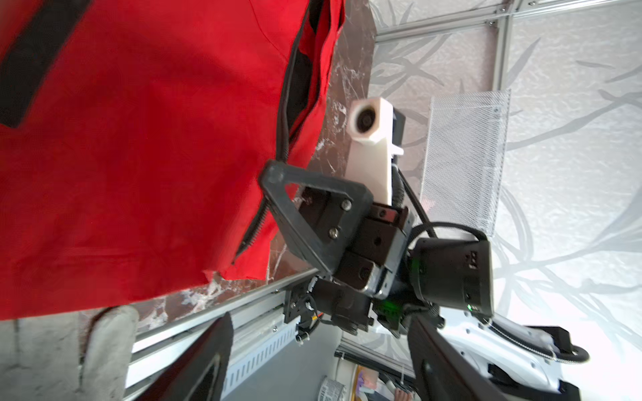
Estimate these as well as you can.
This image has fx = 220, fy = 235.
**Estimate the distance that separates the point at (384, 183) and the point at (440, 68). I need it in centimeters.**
About 74.8 cm.

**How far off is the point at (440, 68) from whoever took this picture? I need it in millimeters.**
About 731 mm.

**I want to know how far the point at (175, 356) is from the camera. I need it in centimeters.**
About 24.8 cm.

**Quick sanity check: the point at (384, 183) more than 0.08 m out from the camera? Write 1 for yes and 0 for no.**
1

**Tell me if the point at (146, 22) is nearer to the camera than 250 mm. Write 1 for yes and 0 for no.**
1

